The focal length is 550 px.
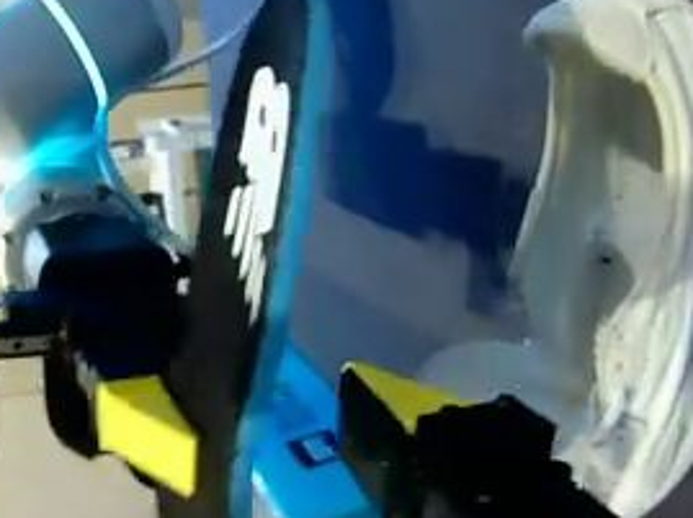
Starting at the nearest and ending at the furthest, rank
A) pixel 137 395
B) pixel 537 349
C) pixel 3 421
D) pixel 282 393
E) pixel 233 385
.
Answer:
pixel 233 385
pixel 137 395
pixel 537 349
pixel 282 393
pixel 3 421

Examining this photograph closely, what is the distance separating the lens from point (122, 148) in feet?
6.187

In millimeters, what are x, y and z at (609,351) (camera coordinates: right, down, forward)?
(99, 37, 184)

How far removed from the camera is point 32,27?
278mm

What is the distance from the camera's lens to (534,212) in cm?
22.9

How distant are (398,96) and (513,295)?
195 mm

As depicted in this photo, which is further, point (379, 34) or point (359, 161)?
point (359, 161)

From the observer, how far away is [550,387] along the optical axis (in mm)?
235

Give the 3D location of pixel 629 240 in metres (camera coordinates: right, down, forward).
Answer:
(0.150, -0.002, 0.257)

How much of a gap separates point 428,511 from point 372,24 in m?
0.457

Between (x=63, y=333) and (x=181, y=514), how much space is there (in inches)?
3.59

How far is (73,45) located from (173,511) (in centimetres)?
28.4

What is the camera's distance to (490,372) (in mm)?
229

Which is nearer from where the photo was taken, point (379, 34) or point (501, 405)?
point (501, 405)

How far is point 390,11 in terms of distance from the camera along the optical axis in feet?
1.429

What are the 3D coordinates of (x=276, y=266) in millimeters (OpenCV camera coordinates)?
(-14, 2, 111)

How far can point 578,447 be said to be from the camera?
212 mm

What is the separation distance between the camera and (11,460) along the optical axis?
225.7cm

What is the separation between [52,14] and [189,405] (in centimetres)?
27.9

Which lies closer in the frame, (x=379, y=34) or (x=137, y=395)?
(x=137, y=395)

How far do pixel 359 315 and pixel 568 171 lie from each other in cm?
38.6

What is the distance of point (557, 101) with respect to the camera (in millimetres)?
217

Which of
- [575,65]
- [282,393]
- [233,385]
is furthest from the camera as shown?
[282,393]
